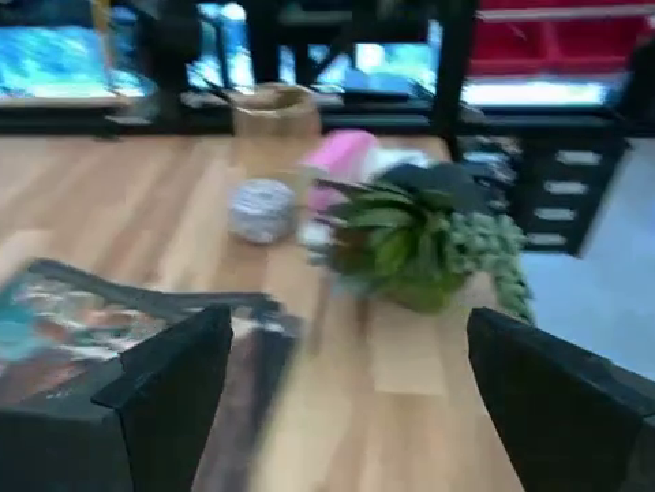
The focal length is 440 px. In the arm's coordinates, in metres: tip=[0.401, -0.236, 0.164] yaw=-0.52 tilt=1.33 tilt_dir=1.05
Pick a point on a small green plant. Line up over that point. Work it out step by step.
Small green plant: pixel (418, 243)
Spot straight below the gripper: below the picture
Offset right in the picture ≈ 0.062 m
Offset up in the picture ≈ 0.181 m
Picture right, in the arm's axes = (cos(yaw), sin(yaw)) = (cos(-0.52), sin(-0.52)) = (0.868, -0.497)
Picture up, in the arm's axes = (-sin(yaw), cos(yaw)) = (0.497, 0.868)
Move = offset right × picture right + offset up × picture up = 0.062 × (0.868, -0.497) + 0.181 × (0.497, 0.868) = (0.144, 0.126) m
New position = tip + move = (0.401, -0.236) + (0.144, 0.126) = (0.545, -0.110) m
Distance to move = √(0.144² + 0.126²) = 0.191 m
Lined up before moving (within 0.02 m)? 0.191 ≥ 0.02, so no
